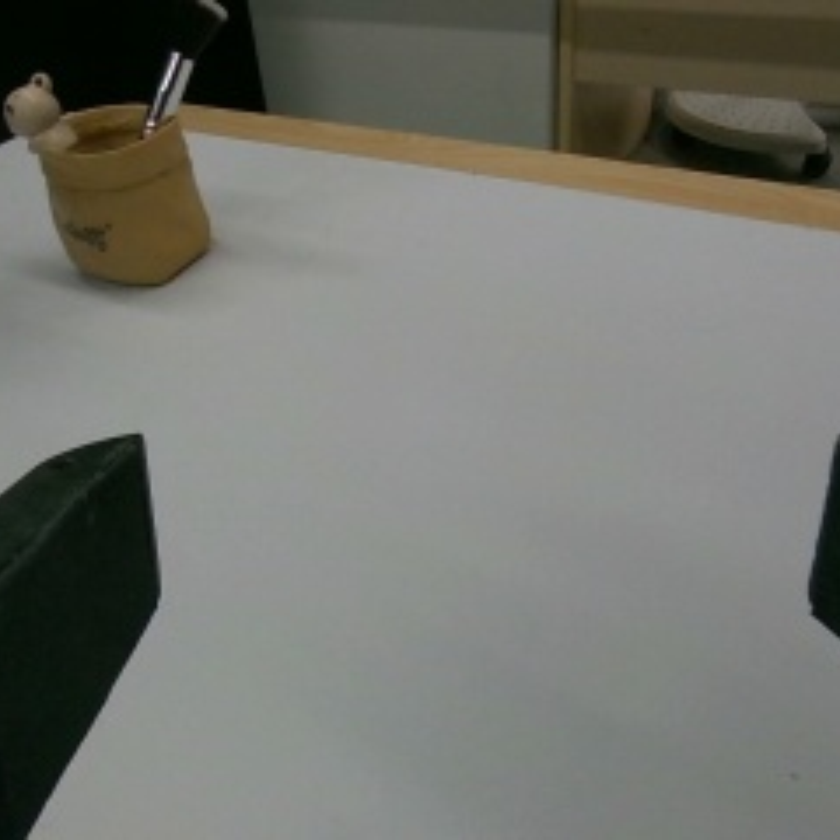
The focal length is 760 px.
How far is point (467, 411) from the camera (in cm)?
31.5
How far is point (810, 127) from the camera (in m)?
1.718
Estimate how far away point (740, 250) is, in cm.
39.2
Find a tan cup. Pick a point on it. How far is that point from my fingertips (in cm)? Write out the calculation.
Where the fingertips would meet: pixel (475, 463), depth ≈ 11.2 cm
Tan cup: pixel (131, 218), depth ≈ 39.2 cm
Forward = object depth - fingertip depth = 39.2 - 11.2 = 28.0 cm
Right of the fingertips ≈ -15.6 cm
Down from the fingertips ≈ -11.0 cm
Distance = √(forward² + right² + down²) = √(28.0² + (-15.6)² + (-11.0)²) = 33.9 cm
